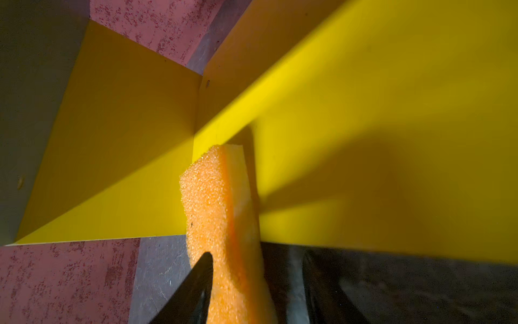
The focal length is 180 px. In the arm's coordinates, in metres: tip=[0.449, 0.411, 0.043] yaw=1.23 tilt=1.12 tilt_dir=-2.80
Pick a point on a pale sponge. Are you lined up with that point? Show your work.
Pale sponge: at (214, 186)
Going straight down, the gripper lands at: (286, 255)
Error right in the picture ≈ -0.023 m
Error up in the picture ≈ 0.038 m
Picture right, in the arm's axes = (cos(yaw), sin(yaw)) = (cos(1.23), sin(1.23)) = (0.334, 0.942)
Picture up, in the arm's axes = (-sin(yaw), cos(yaw)) = (-0.942, 0.334)
Move = error right × picture right + error up × picture up = -0.023 × (0.334, 0.942) + 0.038 × (-0.942, 0.334) = (-0.043, -0.009) m
Goal = tip + move = (0.449, 0.411) + (-0.043, -0.009) = (0.406, 0.402) m
Length of the move = √((-0.043)² + (-0.009)²) = 0.044 m
Lined up (within 0.02 m)? 0.044 ≥ 0.02, so no
